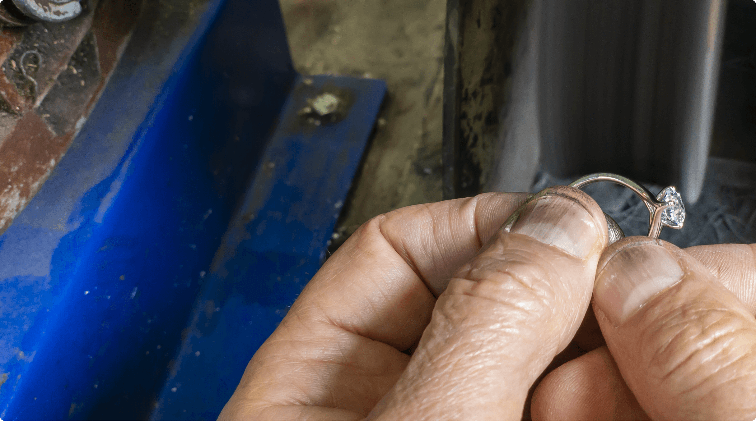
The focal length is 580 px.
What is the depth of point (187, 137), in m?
0.140
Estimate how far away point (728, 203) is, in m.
0.149
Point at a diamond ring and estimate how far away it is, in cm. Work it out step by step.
Pixel: (657, 206)
Endpoints: (572, 182), (684, 219)
Size in the image = √((684 - 572)² + (219 - 182)²) = 118 px
Real size ≈ 2.2 cm
Distance = focal length · real size / size in the image = 580 · 2.2 / 118 = 10.8 cm
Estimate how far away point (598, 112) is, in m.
0.152
